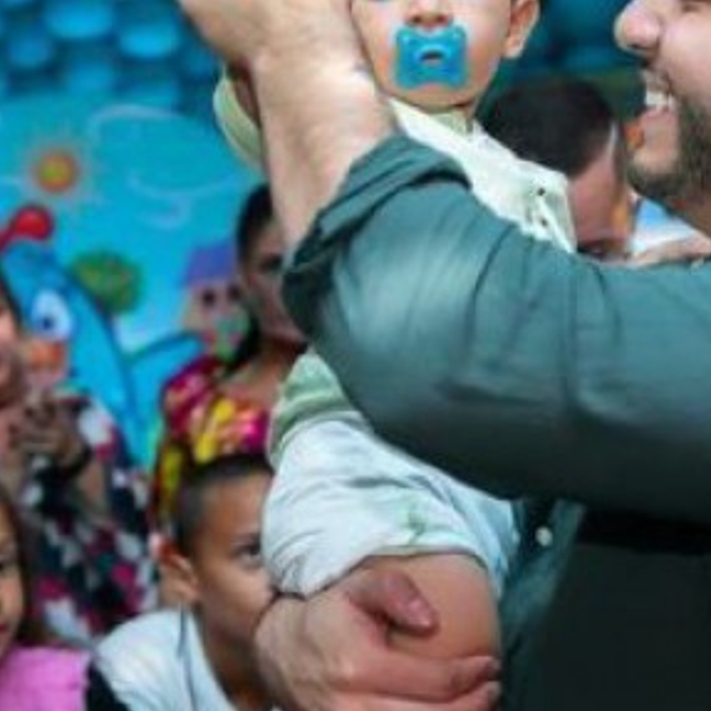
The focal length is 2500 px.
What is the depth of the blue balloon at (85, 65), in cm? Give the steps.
Opposite edges: (59, 72), (119, 72)
Actual size: about 12.1 cm
Size in the image = 119 - 59 = 60 px
Distance from the camera = focal length * actual size / size in the image = 2500 * 12.1 / 60 = 504.2 cm
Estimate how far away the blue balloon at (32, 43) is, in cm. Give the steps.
Opposite edges: (29, 14), (29, 72)
Actual size: about 11.6 cm
Size in the image = 72 - 14 = 58 px
Distance from the camera = focal length * actual size / size in the image = 2500 * 11.6 / 58 = 500.0 cm
